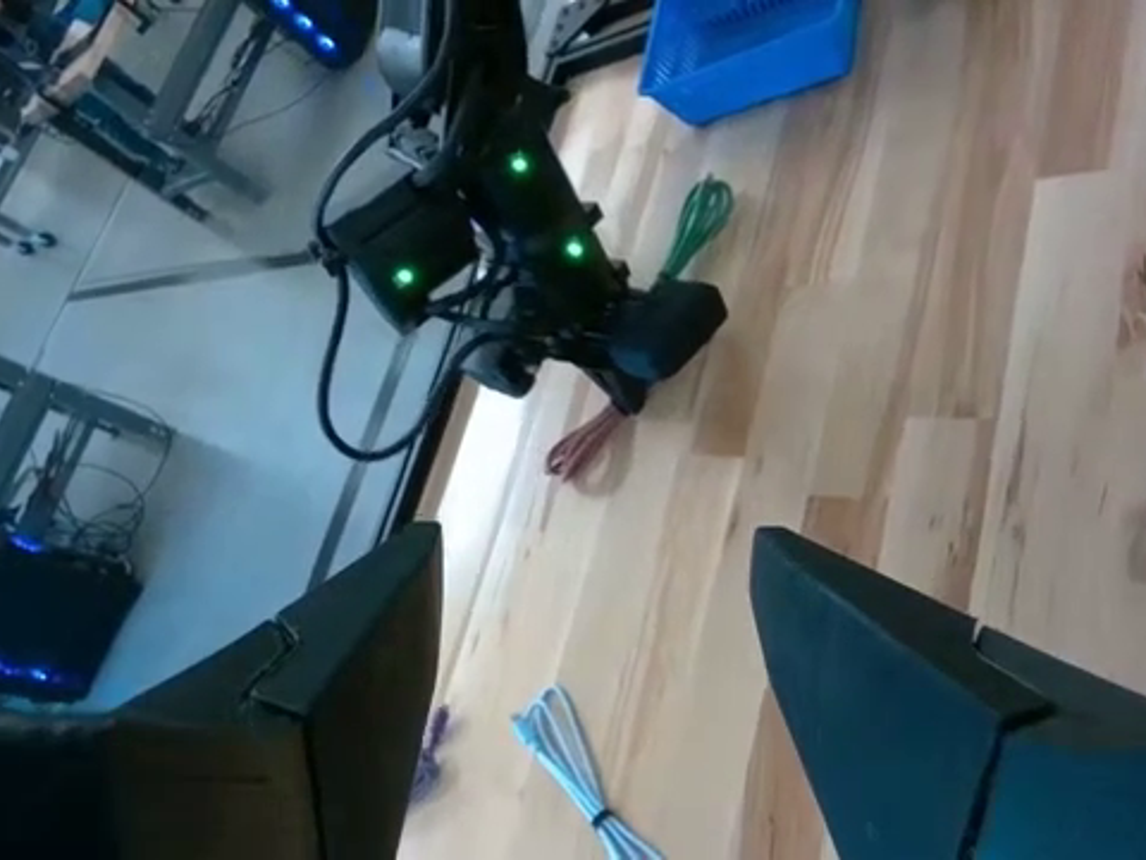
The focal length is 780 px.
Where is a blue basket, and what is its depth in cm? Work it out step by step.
Location: (753, 56)
Edges: (645, 63), (851, 63)
Span in the image = 851 - 645 = 206 px
Real span ≈ 15.1 cm
Distance = focal length · real span / span in the image = 780 · 15.1 / 206 = 57.2 cm
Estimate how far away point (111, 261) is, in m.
4.541
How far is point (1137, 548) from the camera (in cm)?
33.3
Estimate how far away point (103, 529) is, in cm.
314.4
